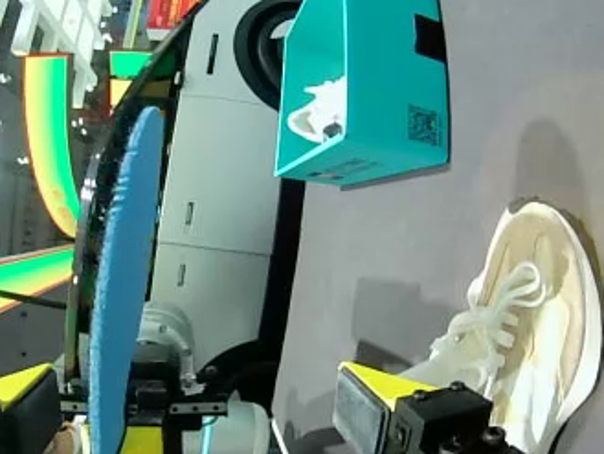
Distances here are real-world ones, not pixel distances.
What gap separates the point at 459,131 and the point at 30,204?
24.429 ft

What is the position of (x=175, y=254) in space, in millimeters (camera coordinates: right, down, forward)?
(-824, 180, 2450)

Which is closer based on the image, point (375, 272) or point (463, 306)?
point (463, 306)

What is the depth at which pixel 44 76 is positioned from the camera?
5340 mm

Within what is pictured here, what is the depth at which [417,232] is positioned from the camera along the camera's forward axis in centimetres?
49.4

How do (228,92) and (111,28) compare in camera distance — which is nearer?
(228,92)

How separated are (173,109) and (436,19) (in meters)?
2.435

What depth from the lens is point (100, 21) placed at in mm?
5994

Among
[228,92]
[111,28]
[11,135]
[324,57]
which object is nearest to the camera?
[324,57]

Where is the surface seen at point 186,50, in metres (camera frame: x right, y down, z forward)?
(-0.774, -1.285, 2.524)

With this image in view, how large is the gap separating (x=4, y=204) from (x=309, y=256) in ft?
23.502

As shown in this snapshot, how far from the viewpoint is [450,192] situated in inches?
16.99

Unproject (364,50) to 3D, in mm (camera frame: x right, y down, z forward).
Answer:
(79, -193, 403)

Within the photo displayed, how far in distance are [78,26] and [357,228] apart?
25.255 feet

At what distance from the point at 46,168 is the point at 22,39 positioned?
2.618 metres

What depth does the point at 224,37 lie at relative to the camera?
260.1 centimetres

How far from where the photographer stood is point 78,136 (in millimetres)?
5725

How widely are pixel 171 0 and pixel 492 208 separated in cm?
726.1

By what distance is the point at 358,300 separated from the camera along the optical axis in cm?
63.9

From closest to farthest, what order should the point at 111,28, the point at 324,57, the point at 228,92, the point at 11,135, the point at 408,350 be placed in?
the point at 408,350 → the point at 324,57 → the point at 228,92 → the point at 11,135 → the point at 111,28

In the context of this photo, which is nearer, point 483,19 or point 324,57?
point 483,19

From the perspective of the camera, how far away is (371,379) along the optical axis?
0.343 feet

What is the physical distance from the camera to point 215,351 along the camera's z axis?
8.308 ft
